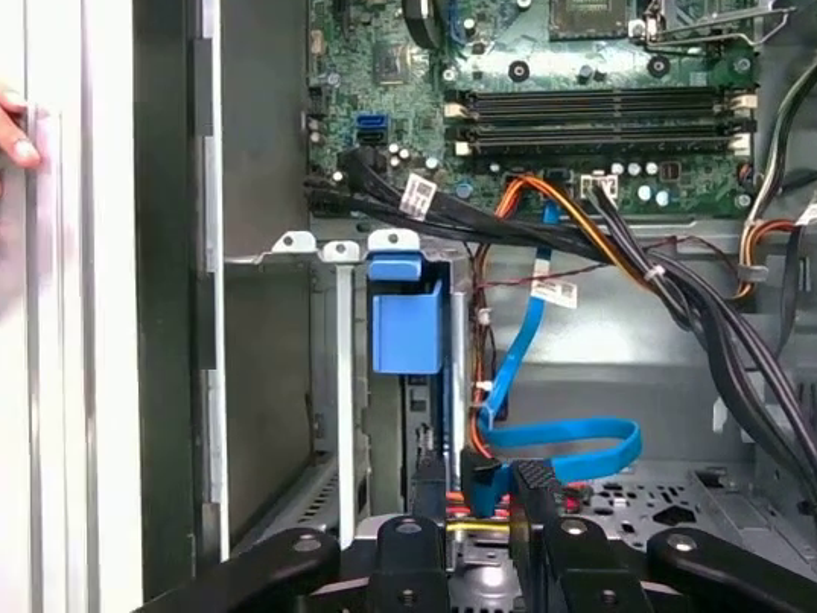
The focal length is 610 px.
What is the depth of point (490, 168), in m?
0.337
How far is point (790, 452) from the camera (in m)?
0.217
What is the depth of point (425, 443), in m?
0.208
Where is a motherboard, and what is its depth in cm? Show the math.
Position in the image: (562, 34)
Edge pixels: (309, 50), (758, 50)
Apparent span = 758 - 309 = 449 px
Real span: about 24.7 cm
Distance from the camera = focal length * real span / apparent span = 610 * 24.7 / 449 = 33.6 cm
